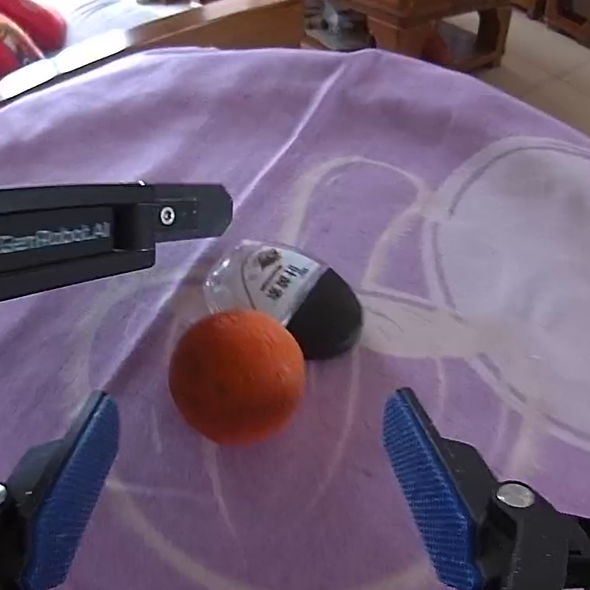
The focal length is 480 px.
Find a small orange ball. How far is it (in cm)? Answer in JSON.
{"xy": [236, 368], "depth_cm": 12.8}
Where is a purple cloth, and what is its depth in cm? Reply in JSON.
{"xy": [567, 322], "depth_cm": 15.4}
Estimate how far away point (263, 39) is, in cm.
84.5
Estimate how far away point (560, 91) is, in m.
1.65
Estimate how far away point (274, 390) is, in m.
0.13
